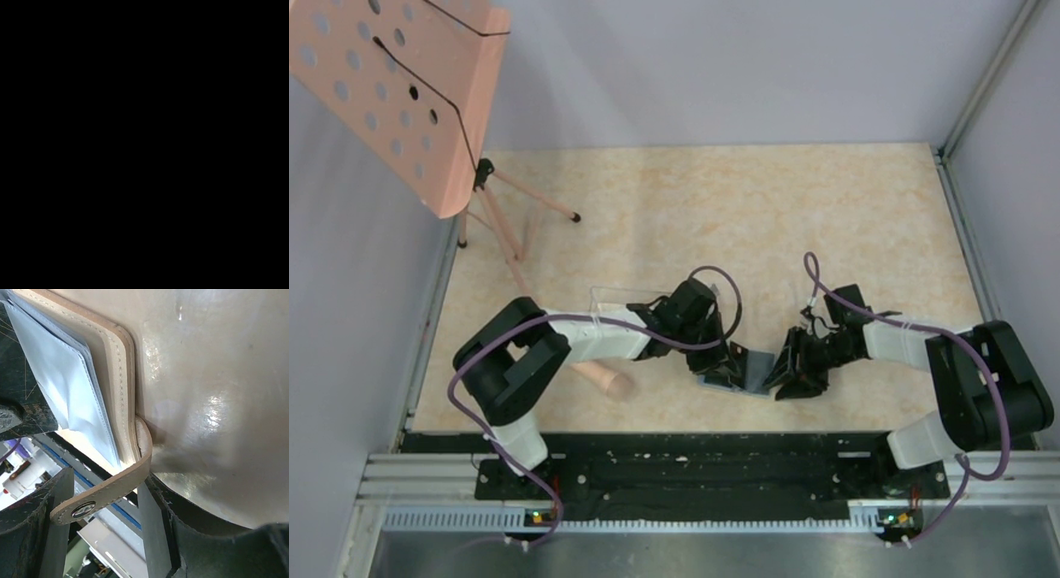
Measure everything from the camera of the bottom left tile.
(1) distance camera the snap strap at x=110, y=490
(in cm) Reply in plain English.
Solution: The camera depth at the snap strap at x=110, y=490 is 9.8cm.
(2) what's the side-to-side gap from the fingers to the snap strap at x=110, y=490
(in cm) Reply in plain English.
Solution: To line the gripper up with the snap strap at x=110, y=490, it needs to move 0.3cm right.
